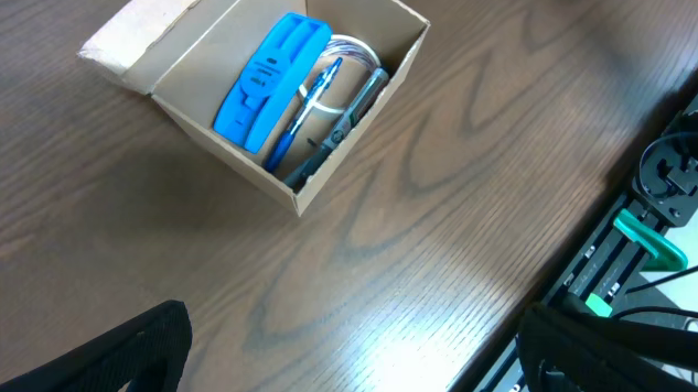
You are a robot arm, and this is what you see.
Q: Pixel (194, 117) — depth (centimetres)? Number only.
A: 33.9
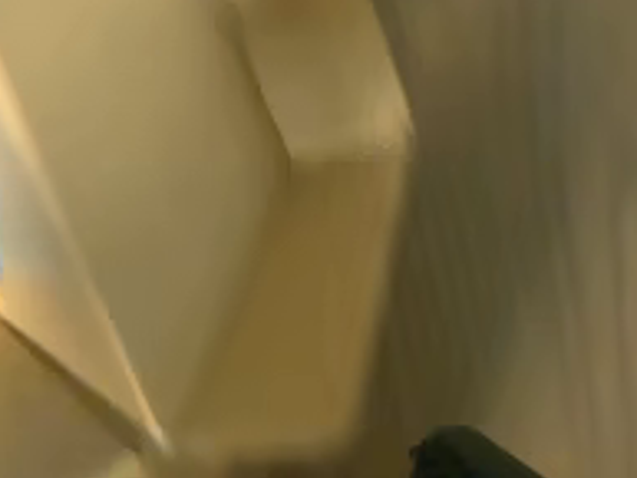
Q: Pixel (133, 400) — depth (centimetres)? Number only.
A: 24.5
